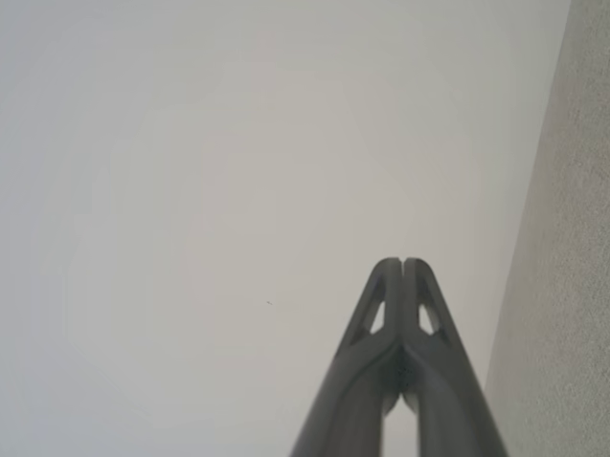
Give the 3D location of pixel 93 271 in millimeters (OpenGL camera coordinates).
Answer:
(-252, -50, -635)

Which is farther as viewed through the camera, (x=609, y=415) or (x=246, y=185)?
(x=246, y=185)

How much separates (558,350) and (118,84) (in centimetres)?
48.2

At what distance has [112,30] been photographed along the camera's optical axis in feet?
1.601

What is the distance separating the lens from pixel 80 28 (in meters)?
0.489

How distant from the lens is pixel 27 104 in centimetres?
53.4

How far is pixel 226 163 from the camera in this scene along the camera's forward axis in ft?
1.813

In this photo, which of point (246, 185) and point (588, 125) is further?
point (246, 185)

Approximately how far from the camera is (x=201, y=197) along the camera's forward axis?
57.5 centimetres

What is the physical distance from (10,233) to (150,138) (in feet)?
0.707

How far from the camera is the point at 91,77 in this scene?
0.515 m

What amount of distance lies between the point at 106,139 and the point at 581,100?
477mm

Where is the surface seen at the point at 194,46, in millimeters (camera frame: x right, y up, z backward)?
(-110, 185, -492)

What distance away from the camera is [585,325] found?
263mm

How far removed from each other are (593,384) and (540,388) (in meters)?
0.103

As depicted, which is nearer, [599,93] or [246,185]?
[599,93]

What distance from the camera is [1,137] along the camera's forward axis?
554mm

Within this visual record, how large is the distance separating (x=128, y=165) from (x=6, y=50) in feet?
0.514

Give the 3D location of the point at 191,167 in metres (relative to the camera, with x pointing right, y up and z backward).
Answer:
(-0.125, 0.069, -0.558)

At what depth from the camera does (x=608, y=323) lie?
23.2 cm

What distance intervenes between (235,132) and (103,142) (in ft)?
0.462
